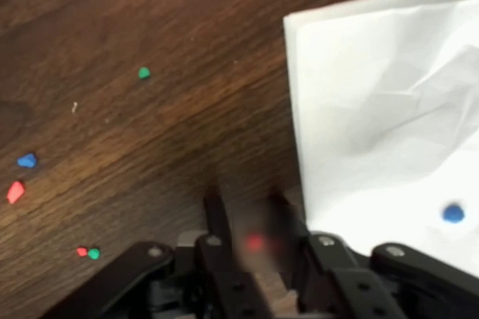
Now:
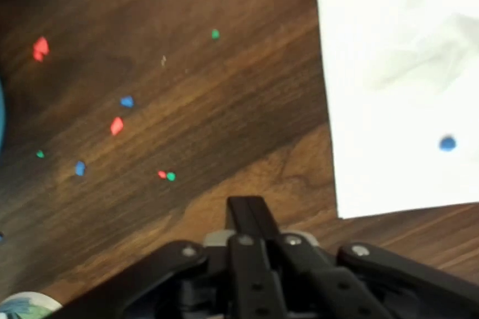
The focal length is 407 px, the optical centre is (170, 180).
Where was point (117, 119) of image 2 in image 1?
[16, 184]
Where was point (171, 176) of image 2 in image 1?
[93, 253]
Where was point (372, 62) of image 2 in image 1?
[358, 111]
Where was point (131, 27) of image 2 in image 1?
[24, 60]
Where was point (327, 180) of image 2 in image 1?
hidden
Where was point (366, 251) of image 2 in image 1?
on the gripper
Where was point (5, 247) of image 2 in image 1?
out of view
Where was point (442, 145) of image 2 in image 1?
[446, 215]
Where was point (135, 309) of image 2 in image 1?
on the gripper
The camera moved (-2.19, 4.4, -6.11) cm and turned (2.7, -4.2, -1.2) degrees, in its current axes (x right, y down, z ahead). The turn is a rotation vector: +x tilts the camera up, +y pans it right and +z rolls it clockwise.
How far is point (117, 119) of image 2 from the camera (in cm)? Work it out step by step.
Same point in image 1: (16, 184)
Lens distortion: small
Corrected for the turn = (16, 184) rotated by (-2.7, 4.2, 1.2) degrees = (49, 200)
Disparity in y = 200 - 119 = 81 px
Pixels from centre = 200 - 180 = 20 px
Depth = (focal length × move down - pixels from centre × move ahead) / disparity = (407 × 4.4 - 20 × (-6.11)) / 81 = (1790.8 - (-122.2)) / 81 = 1913 / 81 = 23.6 cm
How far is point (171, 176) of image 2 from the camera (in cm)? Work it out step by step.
Same point in image 1: (93, 253)
Lens distortion: small
Corrected for the turn = (93, 253) rotated by (-2.7, 4.2, 1.2) degrees = (121, 271)
Disparity in y = 271 - 176 = 95 px
Pixels from centre = 271 - 180 = 91 px
Depth = (focal length × move down - pixels from centre × move ahead) / disparity = (407 × 4.4 - 91 × (-6.11)) / 95 = (1790.8 - (-556.01)) / 95 = 2346.81 / 95 = 24.7 cm
